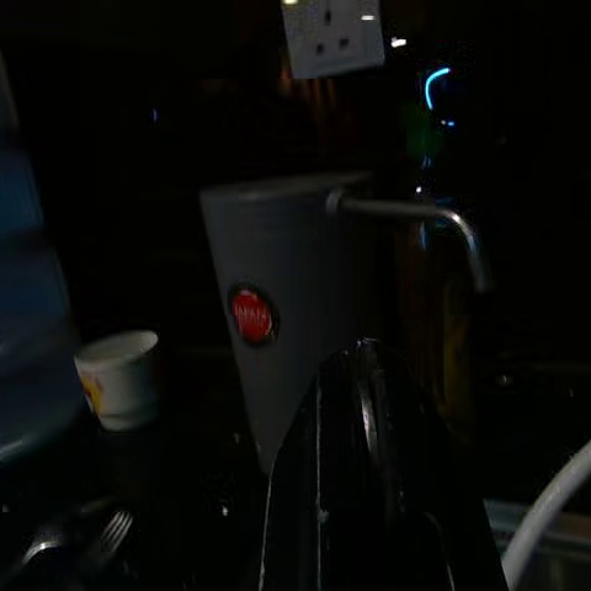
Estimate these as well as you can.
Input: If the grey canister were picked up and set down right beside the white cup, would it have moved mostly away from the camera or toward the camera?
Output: away from the camera
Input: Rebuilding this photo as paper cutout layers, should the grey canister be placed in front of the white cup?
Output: yes
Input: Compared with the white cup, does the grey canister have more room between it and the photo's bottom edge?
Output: yes
